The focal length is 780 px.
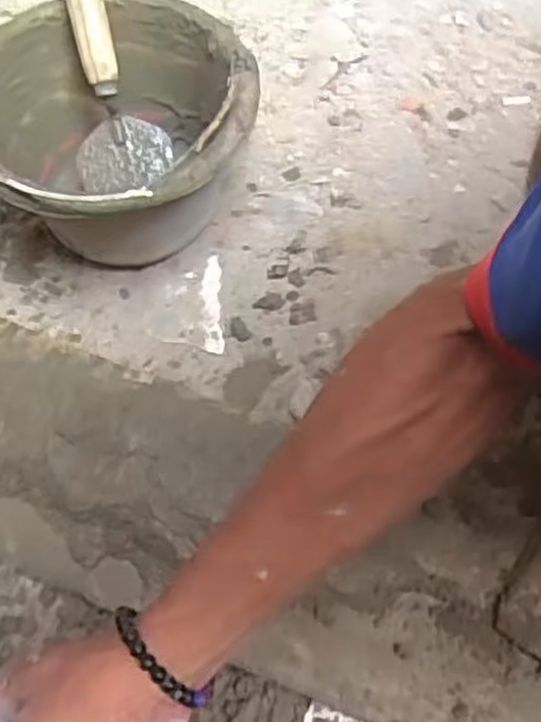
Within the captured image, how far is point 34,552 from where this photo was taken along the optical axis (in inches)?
24.90

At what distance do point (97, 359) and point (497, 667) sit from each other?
15.45 inches

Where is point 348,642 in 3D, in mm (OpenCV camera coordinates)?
(58, 204, 592)

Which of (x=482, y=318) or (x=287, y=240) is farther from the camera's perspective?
(x=287, y=240)

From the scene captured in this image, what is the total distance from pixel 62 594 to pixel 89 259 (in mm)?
292

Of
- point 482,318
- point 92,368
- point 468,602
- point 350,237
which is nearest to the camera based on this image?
point 482,318

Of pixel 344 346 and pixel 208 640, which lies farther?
pixel 344 346

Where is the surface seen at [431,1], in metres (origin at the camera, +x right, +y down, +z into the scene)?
(0.189, -0.423, 0.878)

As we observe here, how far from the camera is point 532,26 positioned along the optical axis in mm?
868

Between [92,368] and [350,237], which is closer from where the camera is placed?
[92,368]

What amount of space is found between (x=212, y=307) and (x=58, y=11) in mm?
296

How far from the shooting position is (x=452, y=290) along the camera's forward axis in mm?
387

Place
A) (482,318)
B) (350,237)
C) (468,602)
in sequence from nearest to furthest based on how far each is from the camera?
(482,318) < (468,602) < (350,237)

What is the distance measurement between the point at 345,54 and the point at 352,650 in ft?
1.962

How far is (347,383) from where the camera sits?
15.79 inches

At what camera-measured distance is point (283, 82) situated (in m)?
0.838

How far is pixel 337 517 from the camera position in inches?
15.74

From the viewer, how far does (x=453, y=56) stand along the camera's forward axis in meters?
0.852

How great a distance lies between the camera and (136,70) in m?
0.730

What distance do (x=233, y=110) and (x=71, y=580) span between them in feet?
1.252

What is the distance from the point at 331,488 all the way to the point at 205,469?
0.231 metres

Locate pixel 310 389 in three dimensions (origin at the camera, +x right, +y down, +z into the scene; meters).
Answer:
(0.035, 0.024, 0.677)

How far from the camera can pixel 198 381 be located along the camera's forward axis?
694 millimetres
